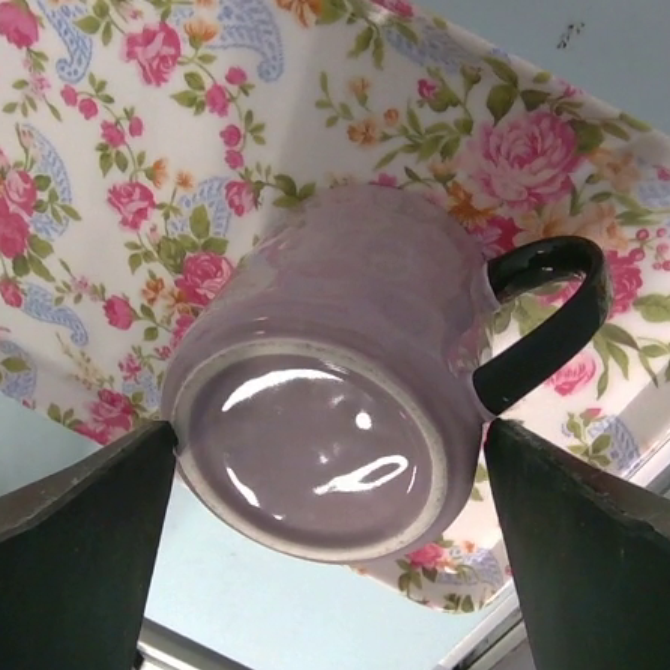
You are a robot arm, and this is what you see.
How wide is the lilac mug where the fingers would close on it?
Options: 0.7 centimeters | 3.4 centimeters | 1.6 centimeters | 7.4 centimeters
7.4 centimeters
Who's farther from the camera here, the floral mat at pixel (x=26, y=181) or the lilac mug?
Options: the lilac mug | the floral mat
the floral mat
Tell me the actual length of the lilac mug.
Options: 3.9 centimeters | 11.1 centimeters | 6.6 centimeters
11.1 centimeters
